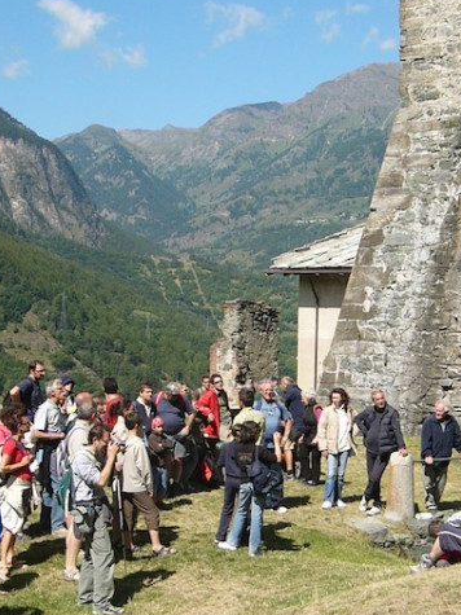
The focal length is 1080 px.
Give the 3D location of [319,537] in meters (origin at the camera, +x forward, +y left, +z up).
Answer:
(13.10, -1.08, -2.80)

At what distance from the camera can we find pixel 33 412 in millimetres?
13788

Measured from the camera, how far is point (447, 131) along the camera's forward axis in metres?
18.4

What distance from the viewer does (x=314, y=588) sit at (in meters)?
10.8

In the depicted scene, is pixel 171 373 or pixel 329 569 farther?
pixel 171 373

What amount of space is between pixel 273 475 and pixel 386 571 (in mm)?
1638

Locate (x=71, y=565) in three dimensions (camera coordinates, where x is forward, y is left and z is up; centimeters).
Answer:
(1144, 166, -270)

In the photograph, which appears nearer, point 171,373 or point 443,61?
point 443,61

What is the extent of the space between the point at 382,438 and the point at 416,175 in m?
6.12

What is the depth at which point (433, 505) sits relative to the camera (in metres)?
13.9

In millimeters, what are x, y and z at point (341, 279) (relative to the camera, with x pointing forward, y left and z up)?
(22956, -2361, 605)

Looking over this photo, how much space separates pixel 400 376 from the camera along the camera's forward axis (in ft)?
59.7

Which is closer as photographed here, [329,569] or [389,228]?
[329,569]

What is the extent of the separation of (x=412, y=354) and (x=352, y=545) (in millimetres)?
5904

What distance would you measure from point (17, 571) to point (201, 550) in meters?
2.03

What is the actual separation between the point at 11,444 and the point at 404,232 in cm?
937

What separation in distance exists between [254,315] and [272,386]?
9979 millimetres

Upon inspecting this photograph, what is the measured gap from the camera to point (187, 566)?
465 inches

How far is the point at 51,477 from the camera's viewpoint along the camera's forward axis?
12.7m

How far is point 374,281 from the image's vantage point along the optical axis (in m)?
18.6

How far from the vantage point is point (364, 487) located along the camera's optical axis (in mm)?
15964

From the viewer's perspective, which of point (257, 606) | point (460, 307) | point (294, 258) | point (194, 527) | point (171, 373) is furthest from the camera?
point (171, 373)

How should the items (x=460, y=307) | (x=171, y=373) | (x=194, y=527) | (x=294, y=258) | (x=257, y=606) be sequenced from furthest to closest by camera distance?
(x=171, y=373) → (x=294, y=258) → (x=460, y=307) → (x=194, y=527) → (x=257, y=606)
